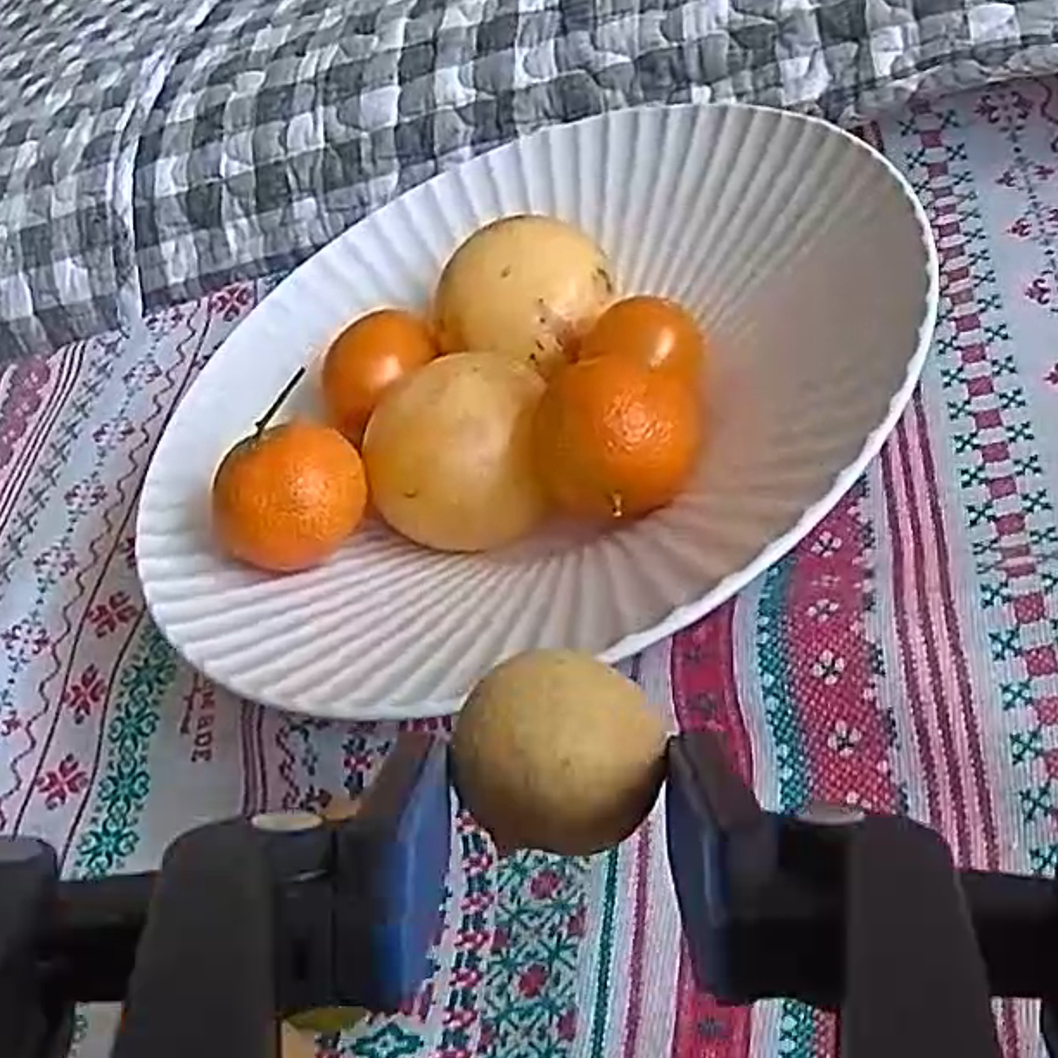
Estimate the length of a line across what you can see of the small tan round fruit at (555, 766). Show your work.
Physical span: about 2.2 cm
Endpoints: (544, 853), (571, 651)
Apparent span = sqrt((571 - 544)^2 + (853 - 651)^2) = 204 px
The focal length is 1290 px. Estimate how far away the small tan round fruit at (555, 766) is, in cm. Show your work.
Depth = focal length * physical span / apparent span = 1290 * 2.2 / 204 = 13.9 cm
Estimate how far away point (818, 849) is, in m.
0.100
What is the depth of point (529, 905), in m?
0.251
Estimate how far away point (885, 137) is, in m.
0.377
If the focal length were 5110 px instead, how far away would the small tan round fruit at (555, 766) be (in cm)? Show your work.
Depth = focal length * physical span / apparent span = 5110 * 2.2 / 204 = 55.1 cm
